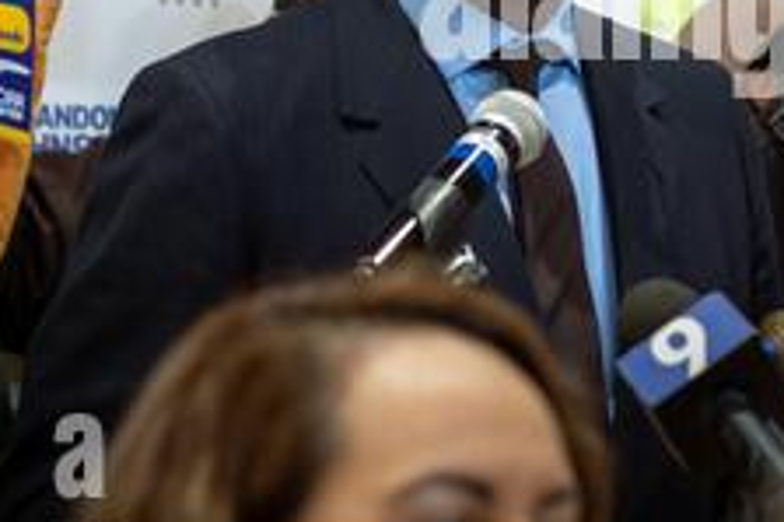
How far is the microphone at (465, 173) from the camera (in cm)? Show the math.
Opposite edges: (511, 88), (372, 271)
True size parallel to the image plane ≈ 18.0 cm
Size in the image = √((511 − 372)² + (271 − 88)²) = 230 px
Focal length ≈ 2550 px
Depth = focal length × true size ÷ size in the image = 2550 × 18.0 ÷ 230 = 199.6 cm
